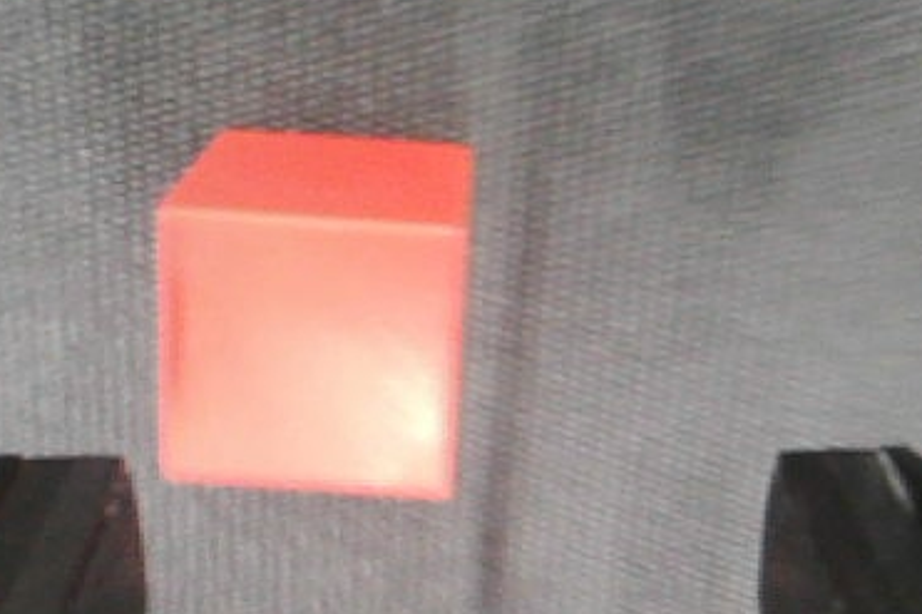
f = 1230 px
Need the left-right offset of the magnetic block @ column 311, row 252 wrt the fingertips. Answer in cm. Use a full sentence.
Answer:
The arm's lateral step to align the jaws with the magnetic block @ column 311, row 252 is 1.3 centimetres to the left.
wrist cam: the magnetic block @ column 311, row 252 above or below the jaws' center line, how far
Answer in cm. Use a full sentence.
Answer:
Measured in the wrist cam image, the magnetic block @ column 311, row 252's vertical distance from the end effector's aim line is 2.0 centimetres up.
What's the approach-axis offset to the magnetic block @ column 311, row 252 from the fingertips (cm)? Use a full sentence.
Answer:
The gripper's remaining advance to be level with the magnetic block @ column 311, row 252 is 1.6 centimetres.
